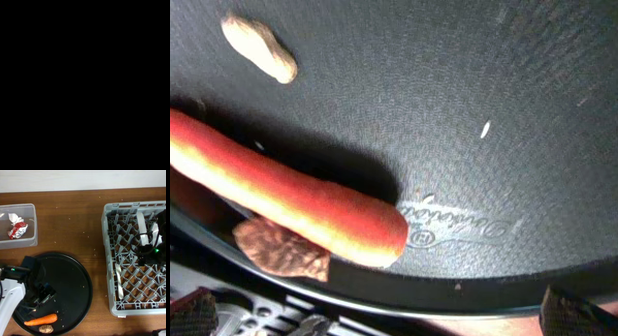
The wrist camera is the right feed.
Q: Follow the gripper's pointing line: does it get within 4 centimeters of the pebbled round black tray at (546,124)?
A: no
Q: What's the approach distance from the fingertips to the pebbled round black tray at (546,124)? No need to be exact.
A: 8 centimeters
